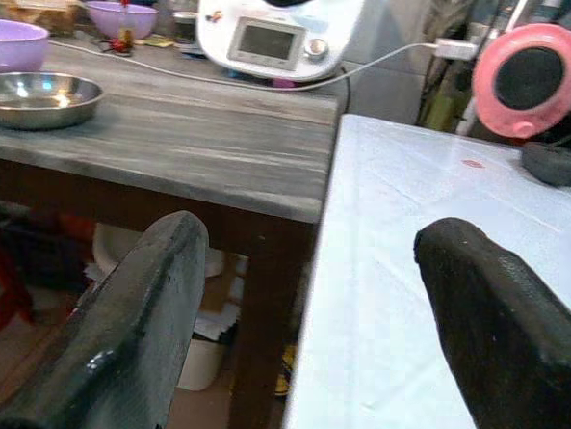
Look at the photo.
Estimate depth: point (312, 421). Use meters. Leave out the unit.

0.173

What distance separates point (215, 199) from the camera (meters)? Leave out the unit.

0.361

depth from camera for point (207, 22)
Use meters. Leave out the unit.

0.707

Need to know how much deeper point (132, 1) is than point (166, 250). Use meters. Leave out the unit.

0.840

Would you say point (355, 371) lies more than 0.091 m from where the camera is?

yes

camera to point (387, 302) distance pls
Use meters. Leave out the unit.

0.253

